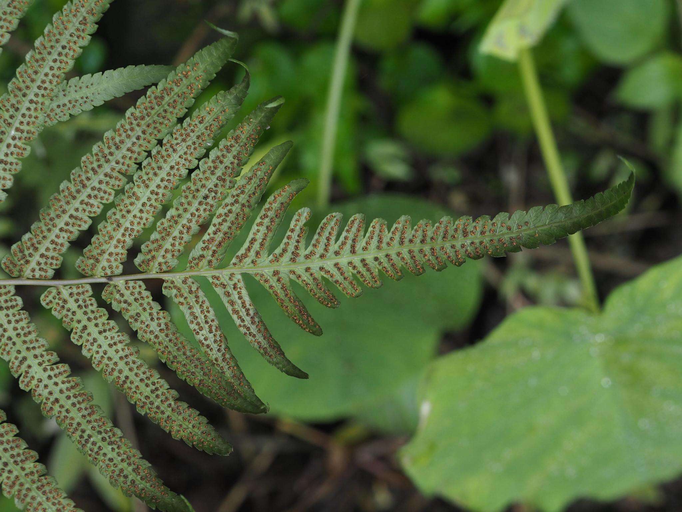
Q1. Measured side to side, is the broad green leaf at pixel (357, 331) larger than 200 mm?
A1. No.

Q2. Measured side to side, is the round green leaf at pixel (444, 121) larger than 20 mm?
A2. Yes.

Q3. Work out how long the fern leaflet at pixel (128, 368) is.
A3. 48 mm.

